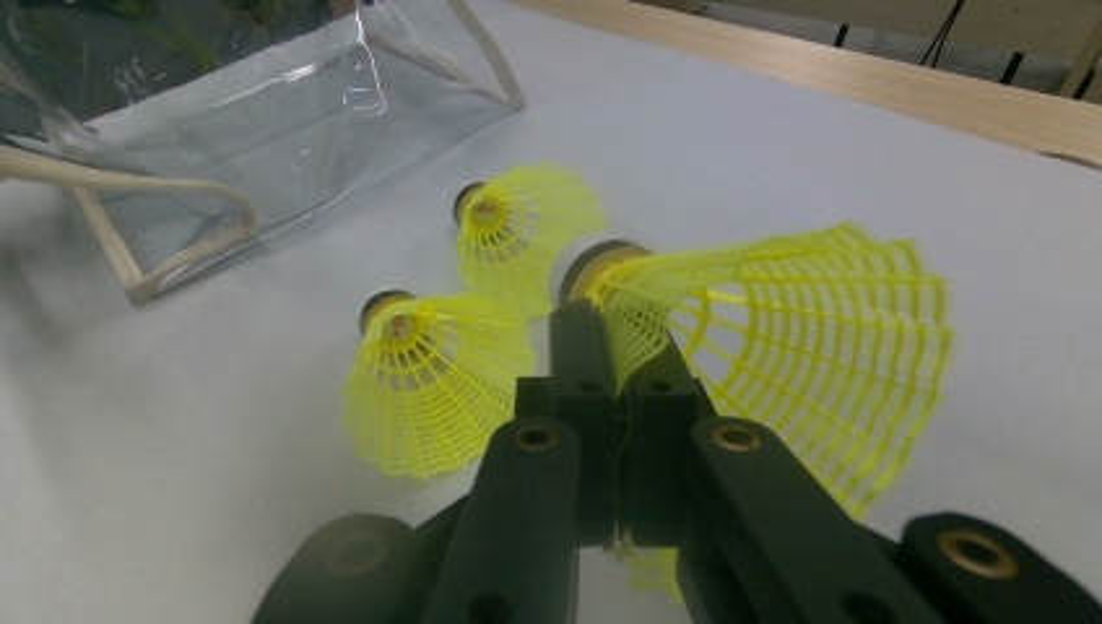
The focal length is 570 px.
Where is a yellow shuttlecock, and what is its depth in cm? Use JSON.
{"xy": [445, 354], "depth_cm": 22.0}
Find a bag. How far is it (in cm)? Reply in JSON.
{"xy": [209, 110], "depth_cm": 41.9}
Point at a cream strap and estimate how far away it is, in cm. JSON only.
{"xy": [89, 178], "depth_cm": 21.3}
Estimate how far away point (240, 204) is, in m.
0.280
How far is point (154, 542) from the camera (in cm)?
19.1
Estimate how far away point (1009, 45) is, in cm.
115.4
